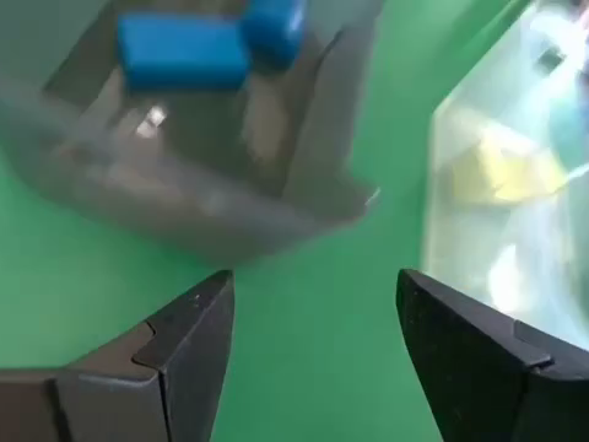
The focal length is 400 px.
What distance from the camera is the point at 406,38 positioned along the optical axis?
310 millimetres

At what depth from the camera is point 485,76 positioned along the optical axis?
294 millimetres

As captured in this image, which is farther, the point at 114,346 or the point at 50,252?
the point at 50,252

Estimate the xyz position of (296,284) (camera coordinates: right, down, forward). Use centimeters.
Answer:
(0.1, 3.1, 19.5)

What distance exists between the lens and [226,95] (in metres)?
0.215

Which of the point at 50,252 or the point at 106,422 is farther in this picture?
the point at 50,252

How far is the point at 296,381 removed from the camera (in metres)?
0.177

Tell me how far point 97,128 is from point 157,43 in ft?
0.163

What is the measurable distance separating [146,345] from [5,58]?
17.8cm

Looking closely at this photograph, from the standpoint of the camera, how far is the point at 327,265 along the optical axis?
20.6cm

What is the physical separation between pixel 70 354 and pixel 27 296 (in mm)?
27

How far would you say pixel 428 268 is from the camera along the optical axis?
0.234m

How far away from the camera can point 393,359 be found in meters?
0.202

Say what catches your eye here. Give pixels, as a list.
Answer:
- yellow block (502,172)
- clear bin (546,210)

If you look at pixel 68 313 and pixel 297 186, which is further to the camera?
pixel 297 186

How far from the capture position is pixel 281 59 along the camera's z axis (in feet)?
0.767

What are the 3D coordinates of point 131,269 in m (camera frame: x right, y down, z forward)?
(-0.069, 0.020, 0.165)

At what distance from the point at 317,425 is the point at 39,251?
0.137m
